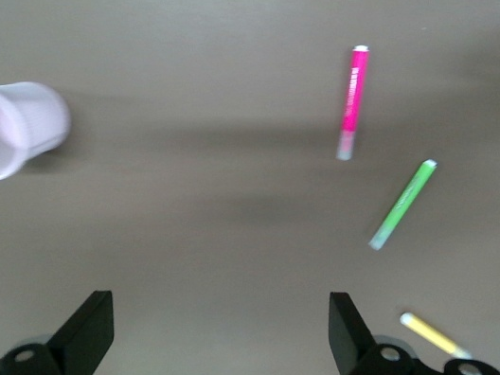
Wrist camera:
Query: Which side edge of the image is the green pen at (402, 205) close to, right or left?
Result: right
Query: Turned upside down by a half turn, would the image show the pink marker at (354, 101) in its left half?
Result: yes
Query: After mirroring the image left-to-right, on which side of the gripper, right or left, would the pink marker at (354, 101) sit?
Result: left
